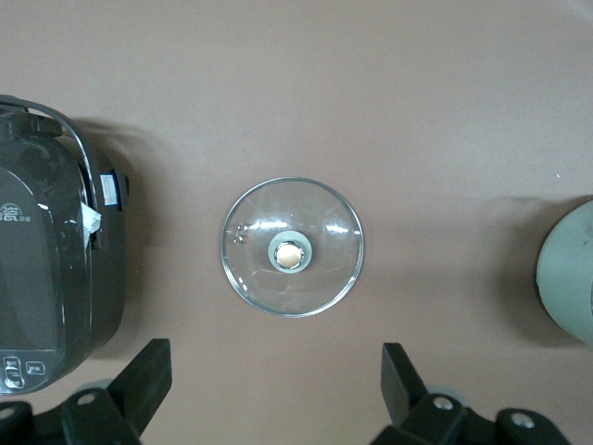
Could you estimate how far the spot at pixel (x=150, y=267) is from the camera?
Around 62 cm
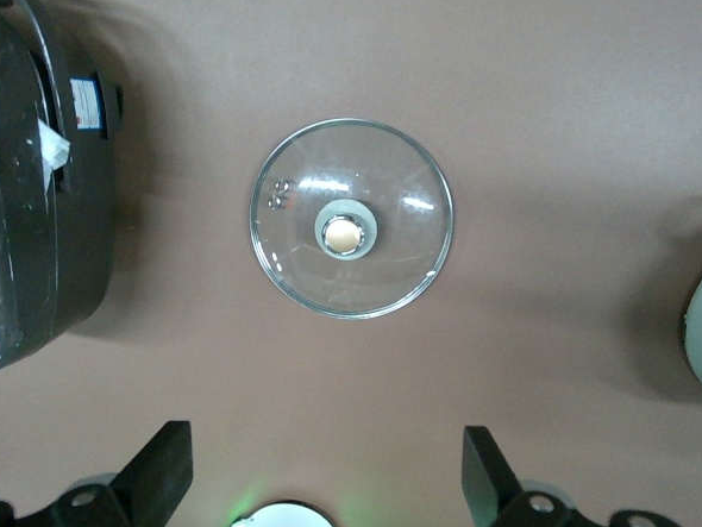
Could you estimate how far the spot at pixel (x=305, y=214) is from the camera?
Around 56 cm
